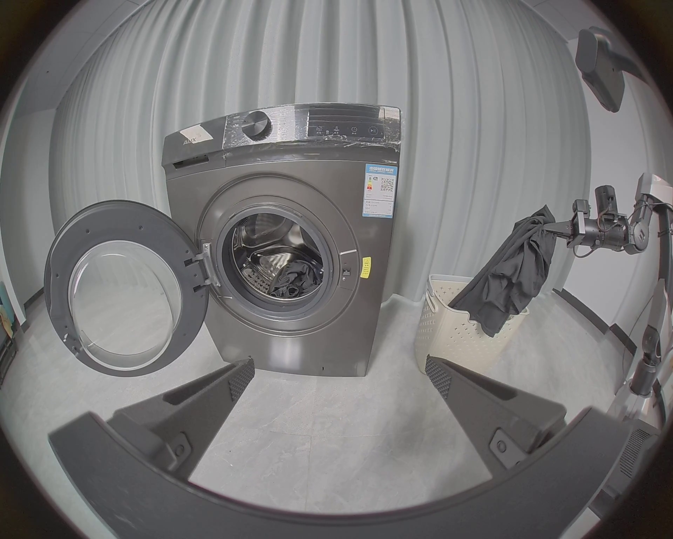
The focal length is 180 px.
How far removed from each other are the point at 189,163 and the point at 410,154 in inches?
36.28

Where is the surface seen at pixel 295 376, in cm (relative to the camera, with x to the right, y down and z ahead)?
(-16.2, 43.4, 65.3)

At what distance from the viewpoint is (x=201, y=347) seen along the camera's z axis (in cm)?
70.8

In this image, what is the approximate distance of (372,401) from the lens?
1.848 ft

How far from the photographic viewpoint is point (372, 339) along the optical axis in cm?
54.3

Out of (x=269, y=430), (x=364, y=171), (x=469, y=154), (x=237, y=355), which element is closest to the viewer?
(x=364, y=171)

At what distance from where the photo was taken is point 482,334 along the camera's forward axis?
50.0cm

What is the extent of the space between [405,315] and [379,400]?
1.802 feet

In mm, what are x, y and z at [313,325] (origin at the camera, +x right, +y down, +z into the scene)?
(-66, 171, 526)

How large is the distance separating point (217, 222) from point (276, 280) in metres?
0.315

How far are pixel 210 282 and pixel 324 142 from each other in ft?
1.548

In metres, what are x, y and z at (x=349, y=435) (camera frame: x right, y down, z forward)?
(0.044, 0.536, 0.454)

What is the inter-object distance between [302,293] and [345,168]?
16.00 inches

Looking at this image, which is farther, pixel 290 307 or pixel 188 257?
pixel 290 307

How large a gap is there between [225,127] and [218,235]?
10.33 inches

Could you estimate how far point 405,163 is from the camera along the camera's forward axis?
77.8 centimetres

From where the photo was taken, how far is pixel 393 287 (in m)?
1.133

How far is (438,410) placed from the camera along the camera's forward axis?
504mm

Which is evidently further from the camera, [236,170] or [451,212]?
[451,212]

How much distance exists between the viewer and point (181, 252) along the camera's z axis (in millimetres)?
372

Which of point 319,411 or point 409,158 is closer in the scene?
point 319,411

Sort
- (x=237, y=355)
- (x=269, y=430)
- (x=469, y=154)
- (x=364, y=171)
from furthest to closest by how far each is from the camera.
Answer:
(x=469, y=154) → (x=237, y=355) → (x=269, y=430) → (x=364, y=171)

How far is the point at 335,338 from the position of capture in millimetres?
544
